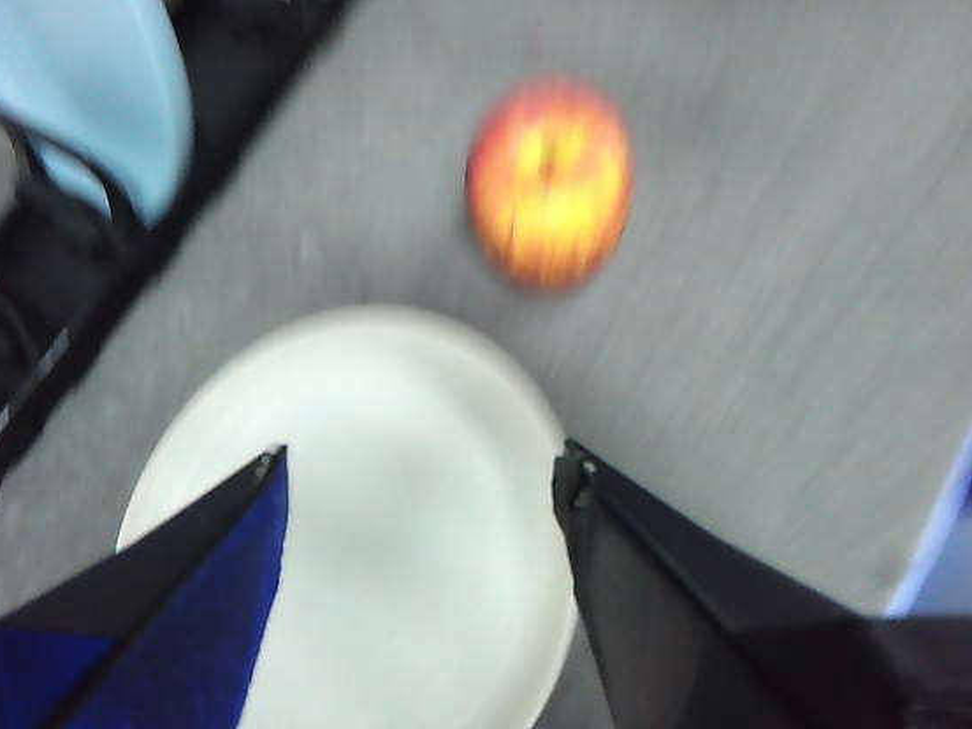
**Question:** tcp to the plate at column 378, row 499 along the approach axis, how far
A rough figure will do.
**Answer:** Around 7 inches.

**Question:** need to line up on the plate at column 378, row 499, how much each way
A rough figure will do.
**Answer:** Left: 1 inch, down: 5 inches.

